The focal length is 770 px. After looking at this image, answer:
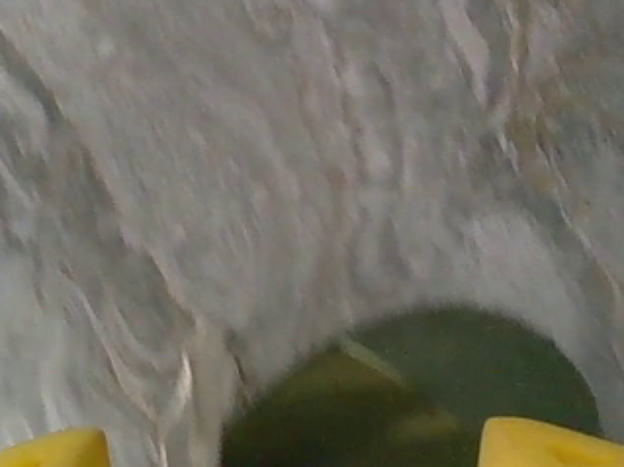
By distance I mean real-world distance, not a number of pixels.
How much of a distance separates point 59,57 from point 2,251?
10.4 centimetres

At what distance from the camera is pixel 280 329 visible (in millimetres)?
301

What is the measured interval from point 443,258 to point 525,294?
32 millimetres

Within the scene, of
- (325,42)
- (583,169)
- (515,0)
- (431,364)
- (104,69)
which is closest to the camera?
(431,364)

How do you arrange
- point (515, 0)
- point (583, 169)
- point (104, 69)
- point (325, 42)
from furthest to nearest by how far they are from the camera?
point (104, 69) > point (325, 42) > point (515, 0) > point (583, 169)

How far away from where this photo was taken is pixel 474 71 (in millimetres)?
301

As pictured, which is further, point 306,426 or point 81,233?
point 81,233

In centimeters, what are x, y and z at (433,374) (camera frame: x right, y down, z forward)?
(3.7, 4.3, 23.9)

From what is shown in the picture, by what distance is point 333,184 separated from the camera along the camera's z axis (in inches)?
12.18

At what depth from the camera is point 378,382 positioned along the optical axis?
0.246 metres

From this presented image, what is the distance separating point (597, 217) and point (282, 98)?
138 millimetres

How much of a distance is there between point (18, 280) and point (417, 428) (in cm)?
21.0

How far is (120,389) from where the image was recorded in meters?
0.320

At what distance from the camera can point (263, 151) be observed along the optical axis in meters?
0.326

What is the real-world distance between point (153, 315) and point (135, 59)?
12.9cm

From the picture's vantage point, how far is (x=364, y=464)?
0.239 metres

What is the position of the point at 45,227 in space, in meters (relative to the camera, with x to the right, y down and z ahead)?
(-0.126, -0.003, 0.358)

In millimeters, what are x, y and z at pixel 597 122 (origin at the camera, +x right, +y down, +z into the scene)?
(103, -41, 278)

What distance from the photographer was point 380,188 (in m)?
0.302

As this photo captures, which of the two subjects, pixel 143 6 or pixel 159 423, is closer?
pixel 159 423

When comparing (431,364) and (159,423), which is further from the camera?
(159,423)

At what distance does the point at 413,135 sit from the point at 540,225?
0.200ft

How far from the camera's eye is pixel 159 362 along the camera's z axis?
317 mm
